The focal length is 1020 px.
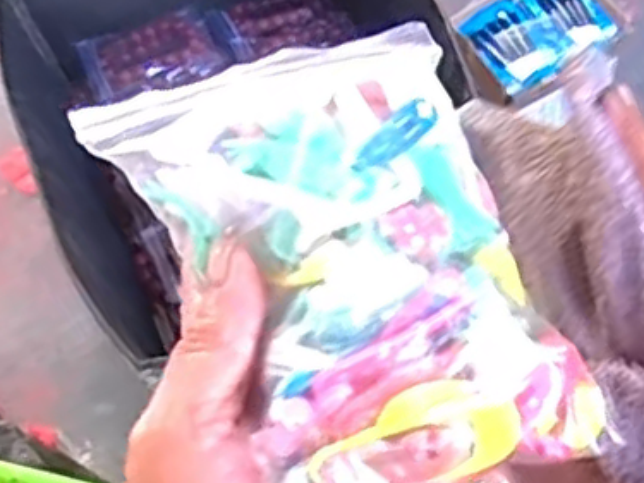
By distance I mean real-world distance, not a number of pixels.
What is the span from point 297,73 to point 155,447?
122 mm

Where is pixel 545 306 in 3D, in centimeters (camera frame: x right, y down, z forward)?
(7.1, 2.1, 32.0)

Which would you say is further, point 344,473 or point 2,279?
point 2,279

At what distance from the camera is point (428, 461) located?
0.855 feet

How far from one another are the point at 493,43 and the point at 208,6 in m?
0.288

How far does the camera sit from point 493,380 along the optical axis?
10.48 inches

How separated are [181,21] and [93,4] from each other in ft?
0.263

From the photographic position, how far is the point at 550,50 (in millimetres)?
885

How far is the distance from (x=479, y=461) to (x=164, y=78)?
0.748m

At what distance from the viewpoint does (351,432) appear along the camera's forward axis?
260 millimetres

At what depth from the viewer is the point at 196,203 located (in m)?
0.295

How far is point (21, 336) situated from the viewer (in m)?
0.960

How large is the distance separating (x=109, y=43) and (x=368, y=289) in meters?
0.769

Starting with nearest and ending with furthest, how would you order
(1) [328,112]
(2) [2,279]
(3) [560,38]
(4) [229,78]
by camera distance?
(1) [328,112], (4) [229,78], (3) [560,38], (2) [2,279]

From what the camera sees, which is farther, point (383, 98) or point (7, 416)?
point (7, 416)

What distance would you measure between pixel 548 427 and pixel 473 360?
33 mm

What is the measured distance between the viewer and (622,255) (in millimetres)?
292

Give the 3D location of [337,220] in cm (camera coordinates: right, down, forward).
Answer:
(0.4, -0.5, 27.2)

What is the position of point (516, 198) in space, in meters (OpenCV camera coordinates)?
(0.065, -0.014, 0.338)

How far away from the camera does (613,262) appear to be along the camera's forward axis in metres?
0.294

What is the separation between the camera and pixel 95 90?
3.194 feet

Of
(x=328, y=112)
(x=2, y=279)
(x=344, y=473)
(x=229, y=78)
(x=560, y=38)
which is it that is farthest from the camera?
(x=2, y=279)

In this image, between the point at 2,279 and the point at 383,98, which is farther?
the point at 2,279
